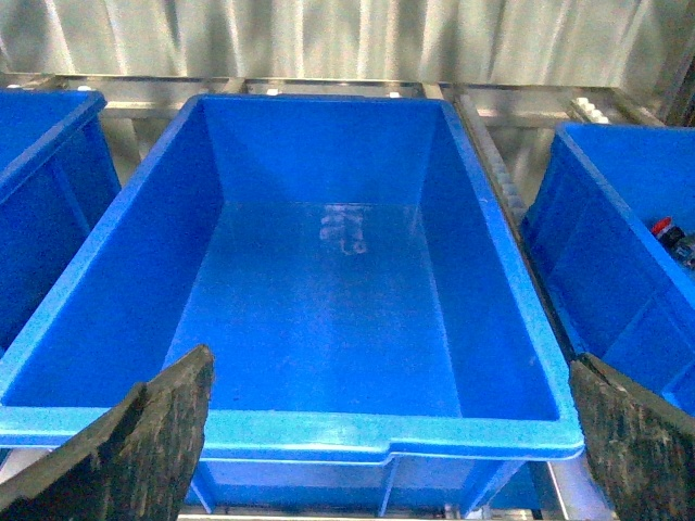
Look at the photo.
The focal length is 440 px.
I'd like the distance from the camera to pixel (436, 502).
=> about 338mm
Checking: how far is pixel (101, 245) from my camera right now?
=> about 344mm
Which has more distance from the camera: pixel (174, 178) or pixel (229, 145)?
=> pixel (229, 145)
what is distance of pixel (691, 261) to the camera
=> about 639mm
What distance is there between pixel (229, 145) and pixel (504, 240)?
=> about 434mm
